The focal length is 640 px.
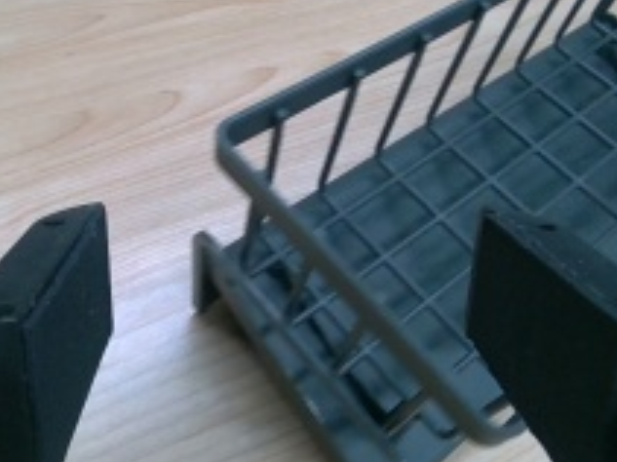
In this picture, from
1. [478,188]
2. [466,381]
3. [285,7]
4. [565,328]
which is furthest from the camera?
[285,7]

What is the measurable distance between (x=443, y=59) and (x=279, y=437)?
21.2 centimetres

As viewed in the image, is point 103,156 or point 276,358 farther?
point 103,156

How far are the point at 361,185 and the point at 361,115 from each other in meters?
0.06

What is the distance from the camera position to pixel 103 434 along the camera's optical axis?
0.21 meters

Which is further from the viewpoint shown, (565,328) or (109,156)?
(109,156)

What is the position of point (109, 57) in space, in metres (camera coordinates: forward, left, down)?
(0.295, 0.096, -0.084)

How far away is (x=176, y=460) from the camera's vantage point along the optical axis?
0.680ft

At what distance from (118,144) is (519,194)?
0.17 meters

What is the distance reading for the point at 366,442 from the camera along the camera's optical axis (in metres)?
0.20

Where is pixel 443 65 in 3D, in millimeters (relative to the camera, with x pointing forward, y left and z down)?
(332, -67, -84)

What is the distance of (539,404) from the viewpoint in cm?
8.7

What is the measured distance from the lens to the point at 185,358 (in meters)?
0.23

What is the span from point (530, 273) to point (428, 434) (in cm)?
13.8

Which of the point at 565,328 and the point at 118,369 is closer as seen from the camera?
the point at 565,328

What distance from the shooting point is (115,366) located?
218mm

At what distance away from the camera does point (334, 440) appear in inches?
7.79

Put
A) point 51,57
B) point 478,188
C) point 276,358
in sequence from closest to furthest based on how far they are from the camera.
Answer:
point 276,358
point 478,188
point 51,57

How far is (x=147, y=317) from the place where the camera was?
0.23 m

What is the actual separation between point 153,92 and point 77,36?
0.171 feet

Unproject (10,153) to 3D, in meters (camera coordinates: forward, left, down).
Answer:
(0.256, 0.127, -0.033)

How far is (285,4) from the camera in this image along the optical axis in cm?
33.7

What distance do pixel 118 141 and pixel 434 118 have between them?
138mm
